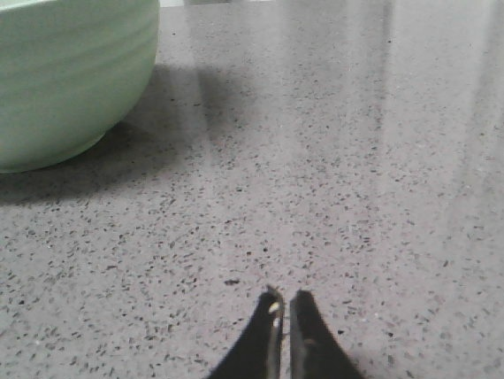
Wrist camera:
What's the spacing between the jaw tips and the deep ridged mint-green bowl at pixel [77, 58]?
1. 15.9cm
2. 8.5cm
1
